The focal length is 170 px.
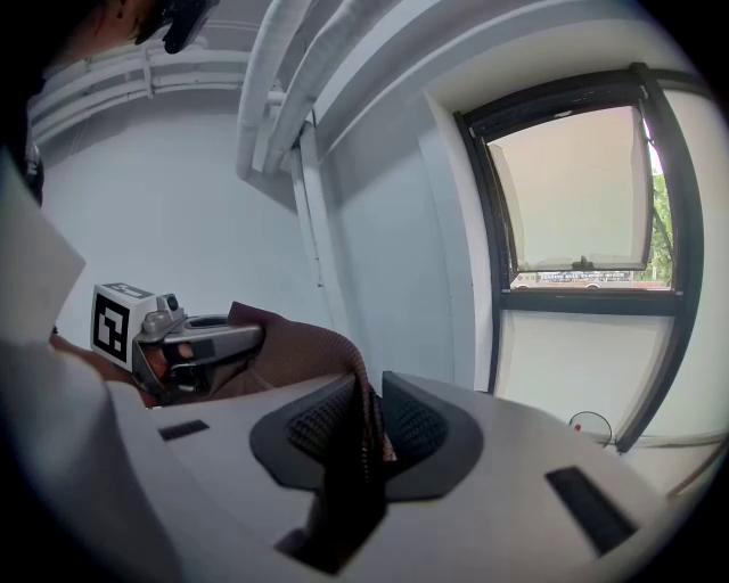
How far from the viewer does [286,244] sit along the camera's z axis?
46.93 inches

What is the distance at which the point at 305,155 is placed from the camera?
77.1cm

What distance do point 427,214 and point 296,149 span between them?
892 mm

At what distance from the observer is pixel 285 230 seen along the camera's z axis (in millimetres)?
1185

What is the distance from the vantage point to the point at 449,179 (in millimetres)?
488

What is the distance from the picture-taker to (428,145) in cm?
49.4

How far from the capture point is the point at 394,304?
34.73 inches

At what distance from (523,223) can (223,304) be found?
1838mm

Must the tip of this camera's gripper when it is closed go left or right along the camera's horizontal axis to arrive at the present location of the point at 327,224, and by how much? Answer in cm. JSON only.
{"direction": "left", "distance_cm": 20.7}

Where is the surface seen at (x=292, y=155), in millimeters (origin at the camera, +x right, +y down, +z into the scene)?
(-471, -837, 857)

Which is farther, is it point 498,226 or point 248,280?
point 248,280

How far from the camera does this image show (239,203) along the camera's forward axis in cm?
96.9

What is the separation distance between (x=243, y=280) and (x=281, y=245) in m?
0.372

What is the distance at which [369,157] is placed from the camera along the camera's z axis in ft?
2.399

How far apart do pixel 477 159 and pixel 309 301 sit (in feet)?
4.481

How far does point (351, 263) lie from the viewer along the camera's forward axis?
108.3 cm

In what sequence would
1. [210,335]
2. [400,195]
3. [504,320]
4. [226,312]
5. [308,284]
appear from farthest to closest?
[308,284]
[226,312]
[504,320]
[400,195]
[210,335]

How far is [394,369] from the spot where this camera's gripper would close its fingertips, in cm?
104.3

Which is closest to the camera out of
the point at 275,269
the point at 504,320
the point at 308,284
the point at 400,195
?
the point at 400,195

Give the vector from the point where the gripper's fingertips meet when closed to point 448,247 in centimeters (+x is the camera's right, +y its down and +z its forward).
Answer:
(28.7, -20.5, 46.1)

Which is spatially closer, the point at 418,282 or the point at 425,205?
the point at 425,205

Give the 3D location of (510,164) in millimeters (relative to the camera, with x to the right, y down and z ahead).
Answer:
(710, -630, 598)

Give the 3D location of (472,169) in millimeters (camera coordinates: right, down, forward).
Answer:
(457, -538, 602)

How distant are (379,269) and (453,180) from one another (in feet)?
1.762

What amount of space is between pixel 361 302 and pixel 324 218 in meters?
0.557

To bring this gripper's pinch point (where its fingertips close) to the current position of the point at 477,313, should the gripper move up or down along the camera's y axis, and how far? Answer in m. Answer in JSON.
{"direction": "down", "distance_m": 0.032}

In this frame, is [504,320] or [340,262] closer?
[504,320]
